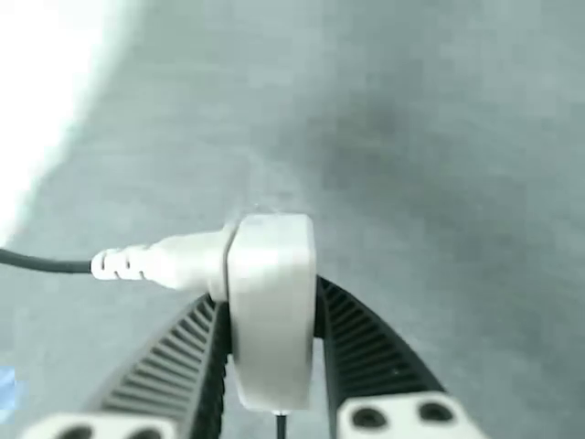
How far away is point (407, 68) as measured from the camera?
0.25 meters

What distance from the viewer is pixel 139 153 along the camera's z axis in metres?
0.33

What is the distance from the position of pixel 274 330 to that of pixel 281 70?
0.712 feet

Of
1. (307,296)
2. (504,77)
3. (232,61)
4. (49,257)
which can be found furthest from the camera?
(49,257)

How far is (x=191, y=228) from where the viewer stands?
12.11 inches

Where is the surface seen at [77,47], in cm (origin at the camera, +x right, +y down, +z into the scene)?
(-18.4, -14.9, 35.6)

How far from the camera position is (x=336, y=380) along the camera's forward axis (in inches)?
3.51

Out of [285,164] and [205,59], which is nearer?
[285,164]

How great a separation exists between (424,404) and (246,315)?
52 mm

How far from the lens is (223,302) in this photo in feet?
0.38

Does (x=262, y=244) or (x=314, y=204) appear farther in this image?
(x=314, y=204)

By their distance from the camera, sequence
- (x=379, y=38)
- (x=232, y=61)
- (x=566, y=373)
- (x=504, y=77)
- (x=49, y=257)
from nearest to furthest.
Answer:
(x=566, y=373), (x=504, y=77), (x=379, y=38), (x=232, y=61), (x=49, y=257)

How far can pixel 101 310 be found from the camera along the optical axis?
0.34 metres

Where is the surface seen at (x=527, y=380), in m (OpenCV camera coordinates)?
(0.123, 0.083, 0.214)

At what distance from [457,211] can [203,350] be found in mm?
183

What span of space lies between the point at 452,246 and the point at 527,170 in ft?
0.18

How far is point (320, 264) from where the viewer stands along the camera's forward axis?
10.42 inches

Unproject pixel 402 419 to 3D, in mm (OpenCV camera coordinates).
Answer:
(20, 35, 73)

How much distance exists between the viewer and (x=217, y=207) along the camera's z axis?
0.30 meters

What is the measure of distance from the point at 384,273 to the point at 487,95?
0.12 metres

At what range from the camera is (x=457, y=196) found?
235mm

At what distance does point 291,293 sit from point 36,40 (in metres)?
0.34

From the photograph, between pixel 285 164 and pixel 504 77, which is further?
pixel 285 164
